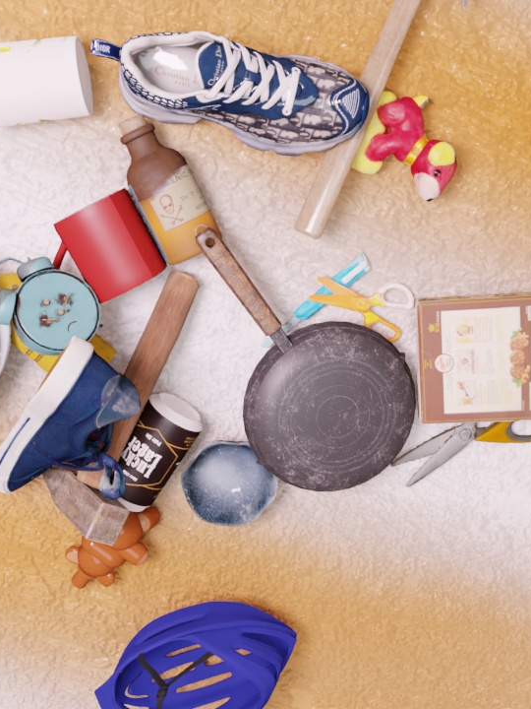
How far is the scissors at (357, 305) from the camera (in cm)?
102.6
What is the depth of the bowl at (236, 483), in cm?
106.1
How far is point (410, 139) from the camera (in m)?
0.943
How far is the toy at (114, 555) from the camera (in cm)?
108.0
